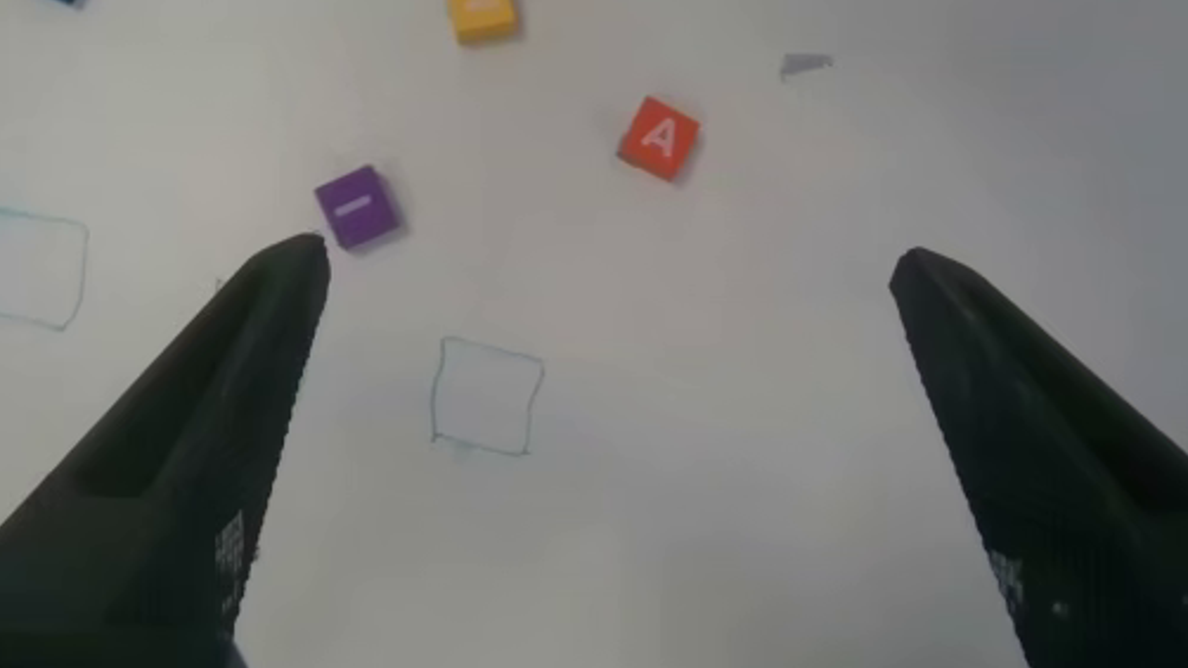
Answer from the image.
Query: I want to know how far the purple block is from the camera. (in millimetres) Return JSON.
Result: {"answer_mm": 359}
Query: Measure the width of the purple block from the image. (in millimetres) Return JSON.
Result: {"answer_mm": 29}
